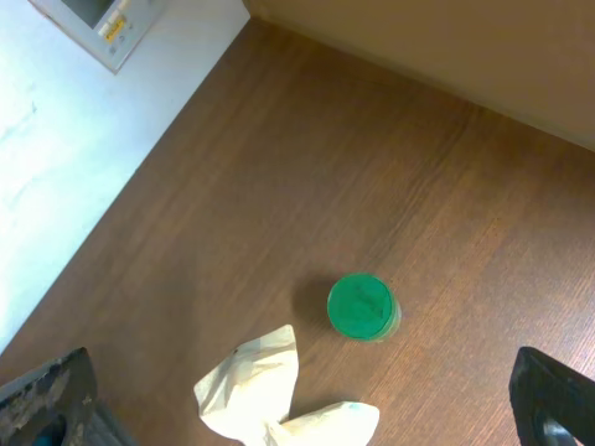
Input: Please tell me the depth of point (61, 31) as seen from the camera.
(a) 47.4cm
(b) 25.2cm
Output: (a)
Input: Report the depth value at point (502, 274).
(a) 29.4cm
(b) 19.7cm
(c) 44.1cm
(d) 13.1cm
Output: (c)
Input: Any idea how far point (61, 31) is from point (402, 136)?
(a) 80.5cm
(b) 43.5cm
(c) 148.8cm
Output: (b)
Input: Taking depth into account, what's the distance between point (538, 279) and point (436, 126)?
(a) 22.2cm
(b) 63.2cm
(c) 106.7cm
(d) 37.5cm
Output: (a)
